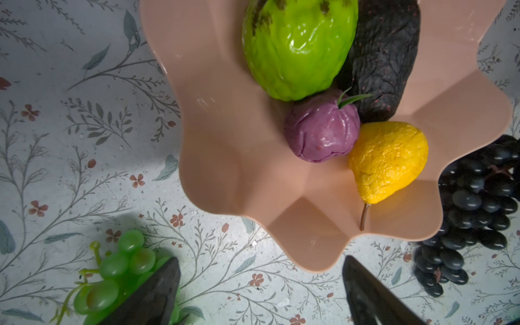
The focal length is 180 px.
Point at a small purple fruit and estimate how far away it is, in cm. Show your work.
Position in the image: (322, 125)
Edge pixels: (290, 112), (358, 134)
Size in pixels = sqrt((358 - 290)^2 + (134 - 112)^2) = 71 px
True size: about 5.1 cm
Depth = focal length * true size / size in pixels = 180 * 5.1 / 71 = 12.9 cm
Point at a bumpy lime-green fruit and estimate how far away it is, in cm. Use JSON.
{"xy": [298, 35], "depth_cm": 9.8}
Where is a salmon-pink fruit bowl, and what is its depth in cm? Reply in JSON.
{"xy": [244, 176], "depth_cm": 14.2}
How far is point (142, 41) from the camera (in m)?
0.152
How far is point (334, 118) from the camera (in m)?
0.125
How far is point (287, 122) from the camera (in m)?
0.145
